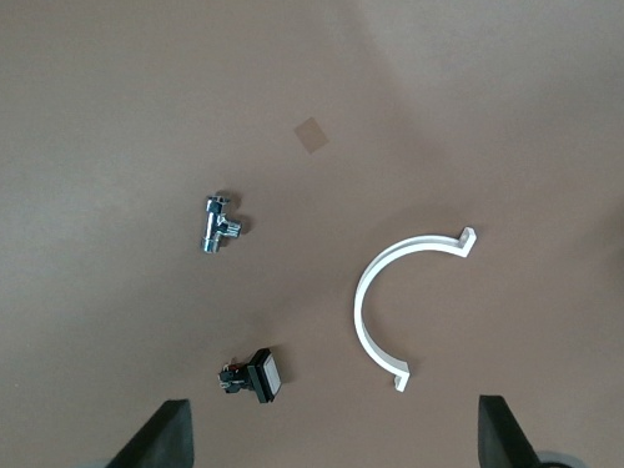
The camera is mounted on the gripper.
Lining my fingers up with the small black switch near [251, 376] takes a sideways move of 4.5 inches to the left.
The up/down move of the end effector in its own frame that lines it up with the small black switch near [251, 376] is 5.2 inches down.
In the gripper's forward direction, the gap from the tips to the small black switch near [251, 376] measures 13.5 inches.
